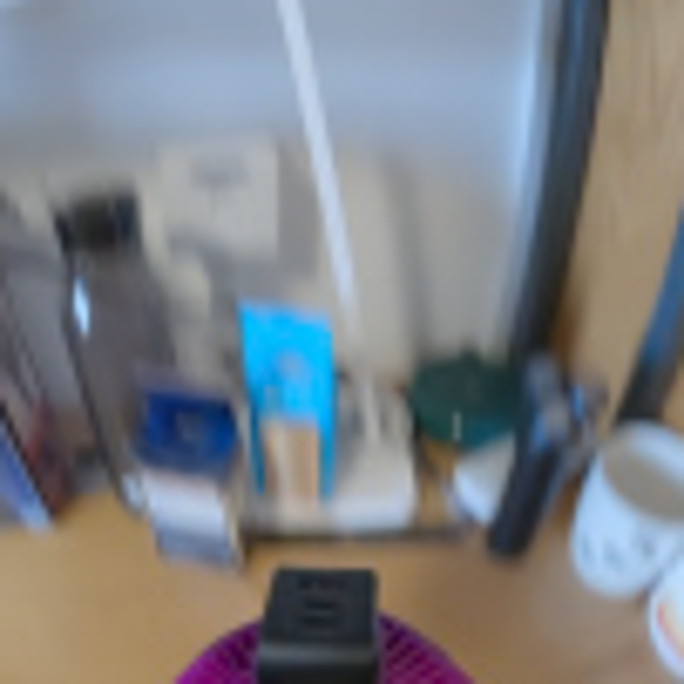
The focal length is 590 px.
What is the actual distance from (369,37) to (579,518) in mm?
408

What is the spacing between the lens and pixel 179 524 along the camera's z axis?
37.8cm

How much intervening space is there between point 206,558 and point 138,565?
57 mm

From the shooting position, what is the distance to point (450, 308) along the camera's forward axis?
23.83 inches

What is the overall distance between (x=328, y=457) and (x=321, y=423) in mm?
36

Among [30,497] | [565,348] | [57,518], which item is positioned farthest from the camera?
[565,348]

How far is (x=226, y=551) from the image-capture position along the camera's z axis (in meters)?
0.39

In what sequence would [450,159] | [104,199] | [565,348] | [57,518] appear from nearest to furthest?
[104,199] < [57,518] < [450,159] < [565,348]

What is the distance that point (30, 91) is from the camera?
395 mm

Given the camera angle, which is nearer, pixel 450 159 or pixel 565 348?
pixel 450 159

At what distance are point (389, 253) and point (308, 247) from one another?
7.8 centimetres

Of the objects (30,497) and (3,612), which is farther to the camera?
(30,497)

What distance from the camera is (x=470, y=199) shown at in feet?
1.77

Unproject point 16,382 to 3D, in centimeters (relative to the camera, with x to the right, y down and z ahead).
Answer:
(-23.1, 2.6, 37.8)

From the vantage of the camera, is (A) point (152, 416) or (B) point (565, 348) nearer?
(A) point (152, 416)

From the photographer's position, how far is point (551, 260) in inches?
21.37

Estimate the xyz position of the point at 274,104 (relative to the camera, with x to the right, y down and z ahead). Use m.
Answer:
(-0.053, -0.194, 0.454)

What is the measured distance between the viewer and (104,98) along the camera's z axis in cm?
41.7

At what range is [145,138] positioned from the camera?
0.44 meters

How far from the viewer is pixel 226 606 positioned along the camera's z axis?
382mm

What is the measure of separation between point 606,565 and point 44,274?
491 mm

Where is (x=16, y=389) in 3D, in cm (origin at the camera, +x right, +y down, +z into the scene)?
(-23.1, 3.1, 37.6)

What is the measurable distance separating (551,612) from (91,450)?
16.26 inches
